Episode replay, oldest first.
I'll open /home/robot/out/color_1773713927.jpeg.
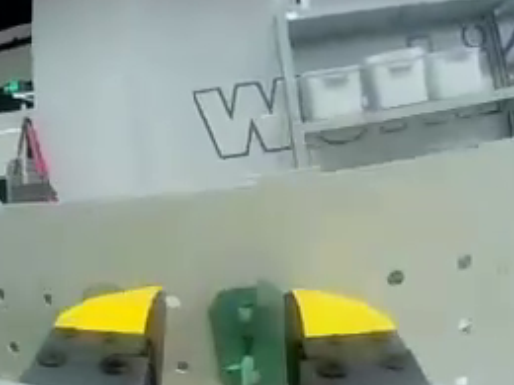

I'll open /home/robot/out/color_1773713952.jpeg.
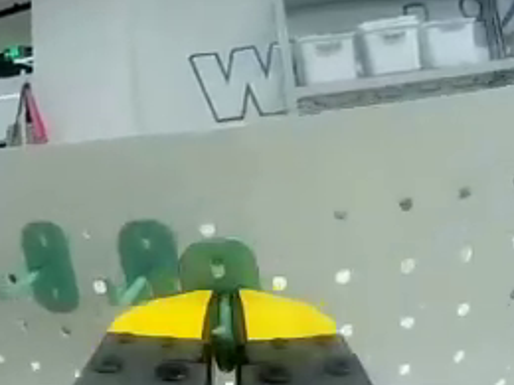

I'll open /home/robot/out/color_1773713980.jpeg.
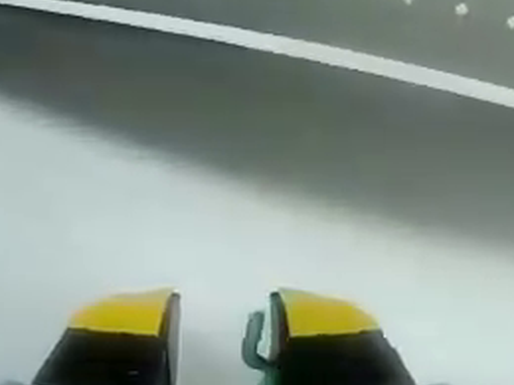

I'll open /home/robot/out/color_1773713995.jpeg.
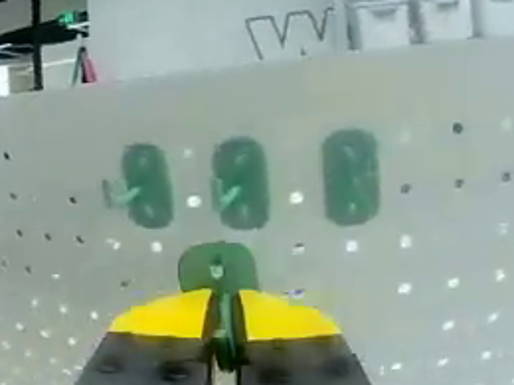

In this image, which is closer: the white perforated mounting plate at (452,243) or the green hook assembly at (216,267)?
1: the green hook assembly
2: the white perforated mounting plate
1
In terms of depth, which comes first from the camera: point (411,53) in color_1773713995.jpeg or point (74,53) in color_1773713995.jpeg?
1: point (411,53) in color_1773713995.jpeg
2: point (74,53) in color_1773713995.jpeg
1
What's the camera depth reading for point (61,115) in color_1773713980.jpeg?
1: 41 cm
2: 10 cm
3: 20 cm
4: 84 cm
3
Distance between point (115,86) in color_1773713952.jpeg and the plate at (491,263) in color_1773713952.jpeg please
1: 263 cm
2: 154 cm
1
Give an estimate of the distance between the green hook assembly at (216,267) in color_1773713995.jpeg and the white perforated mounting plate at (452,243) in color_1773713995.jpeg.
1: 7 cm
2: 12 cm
2
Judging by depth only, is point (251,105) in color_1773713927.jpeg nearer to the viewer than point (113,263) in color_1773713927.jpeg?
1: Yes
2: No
2
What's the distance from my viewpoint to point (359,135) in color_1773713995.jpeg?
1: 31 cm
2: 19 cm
2
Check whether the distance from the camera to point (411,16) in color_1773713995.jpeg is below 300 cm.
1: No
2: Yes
2
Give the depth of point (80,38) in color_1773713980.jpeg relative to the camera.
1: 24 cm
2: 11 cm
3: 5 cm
1
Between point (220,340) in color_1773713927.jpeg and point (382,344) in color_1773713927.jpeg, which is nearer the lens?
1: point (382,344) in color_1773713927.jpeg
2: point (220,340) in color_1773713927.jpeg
1
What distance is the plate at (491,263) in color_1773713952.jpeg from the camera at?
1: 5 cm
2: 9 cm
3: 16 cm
3
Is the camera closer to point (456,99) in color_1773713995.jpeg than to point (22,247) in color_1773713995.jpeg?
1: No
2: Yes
2
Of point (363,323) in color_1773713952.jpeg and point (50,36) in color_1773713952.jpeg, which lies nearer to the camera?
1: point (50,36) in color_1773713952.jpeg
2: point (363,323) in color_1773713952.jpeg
2
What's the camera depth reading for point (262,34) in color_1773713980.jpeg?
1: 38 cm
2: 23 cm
2
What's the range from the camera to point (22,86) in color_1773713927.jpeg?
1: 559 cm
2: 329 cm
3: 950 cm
2
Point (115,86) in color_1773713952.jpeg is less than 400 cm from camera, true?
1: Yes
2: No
1
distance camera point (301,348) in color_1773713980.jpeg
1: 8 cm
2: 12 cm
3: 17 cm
1
